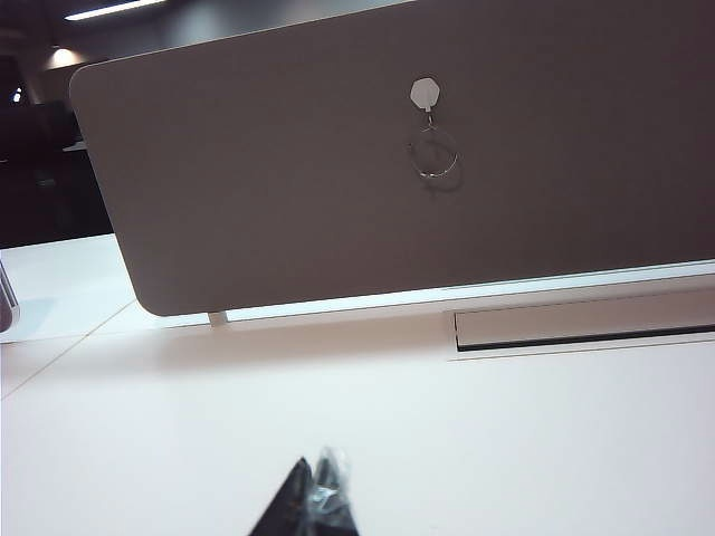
Is the surface at 41,198 at a shallower depth than the surface at 351,466? Return a boolean.
false
Depth to the earring located at 435,152, please.
573 mm
What's the depth of the surface at 361,443 in this frame?
408 mm
Can you tell how far the surface at 60,150 is from the camera?
1641 mm
Work out how far the hook located at 426,94 is from the camera's viewpoint.
552 mm
Which sits closer to the camera, the surface at 480,507 or the surface at 25,243, in this frame?
the surface at 480,507
What's the length of the vector from the hook located at 426,94 to the earring located at 435,152?
63 mm
distance camera the surface at 280,217
620 mm
